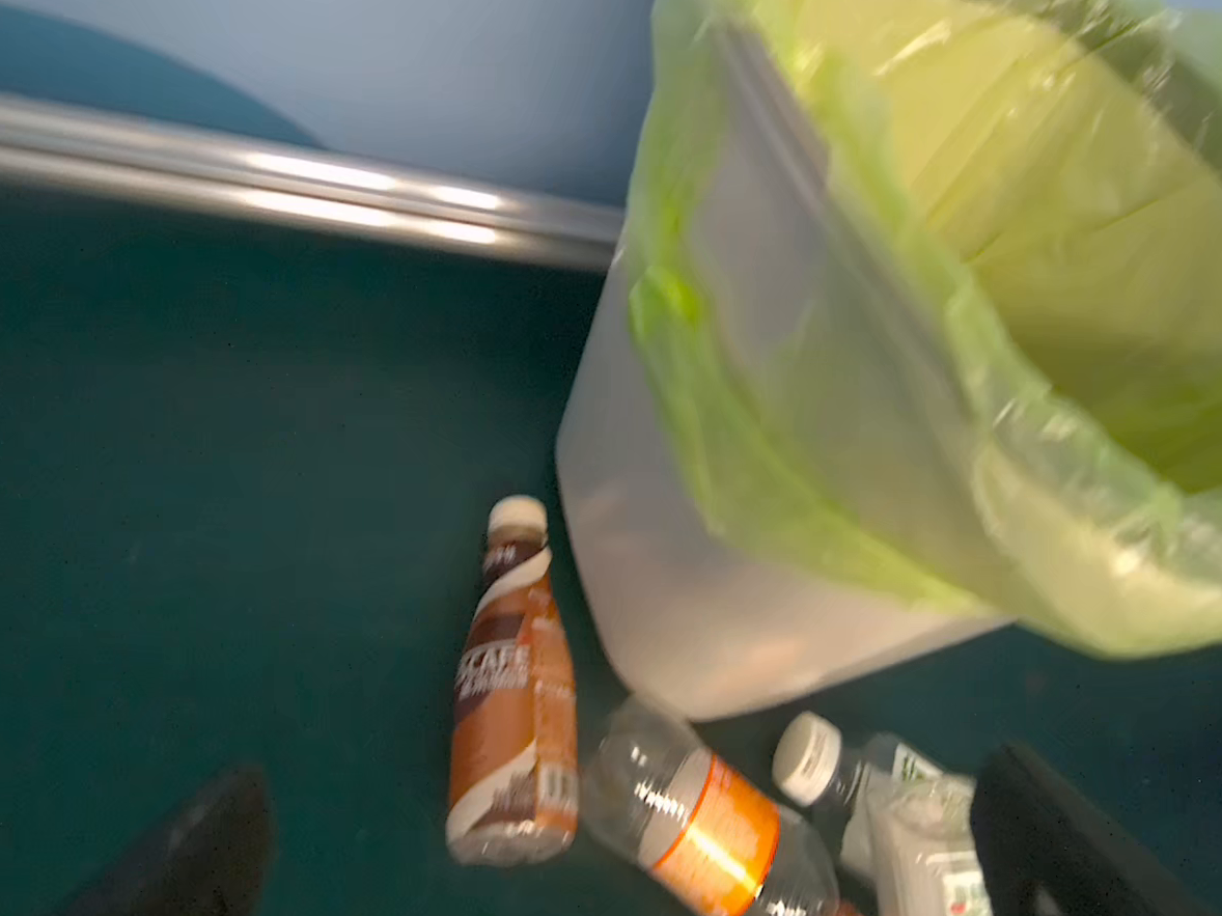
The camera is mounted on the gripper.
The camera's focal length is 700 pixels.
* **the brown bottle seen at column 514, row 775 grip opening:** 5.4cm.
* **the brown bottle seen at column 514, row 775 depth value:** 29.3cm.
